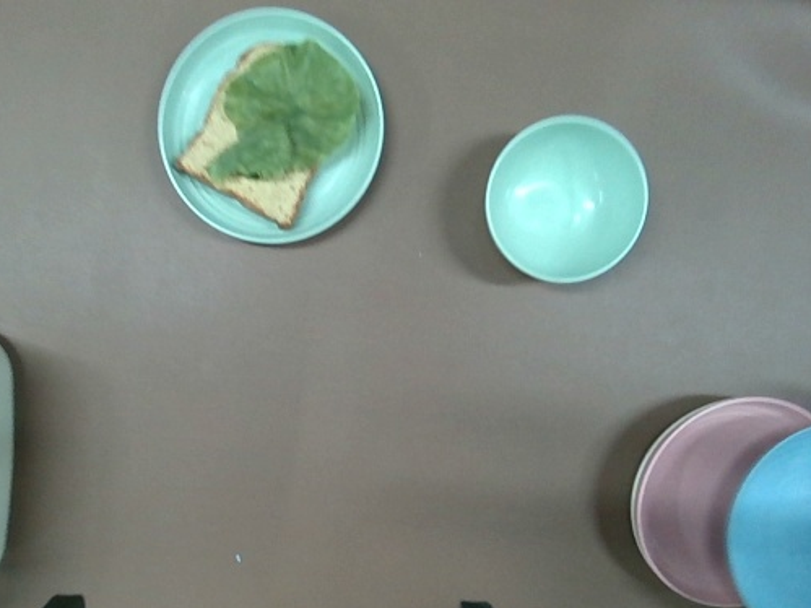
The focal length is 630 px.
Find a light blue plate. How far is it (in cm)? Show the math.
Location: (207, 60)
Edge pixels: (158, 125), (382, 125)
Size in the image = 382 - 158 = 224 px
Real size ≈ 19.8 cm
Depth = focal length × real size / size in the image = 630 × 19.8 / 224 = 55.7 cm
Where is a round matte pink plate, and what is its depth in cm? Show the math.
Location: (691, 472)
Edge pixels: (669, 585), (747, 399)
Size in the image = √((747 - 669)² + (585 - 399)²) = 202 px
Real size ≈ 18.4 cm
Depth = focal length × real size / size in the image = 630 × 18.4 / 202 = 57.4 cm
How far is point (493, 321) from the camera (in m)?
0.586
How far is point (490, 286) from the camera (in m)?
0.582
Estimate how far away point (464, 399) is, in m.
0.595
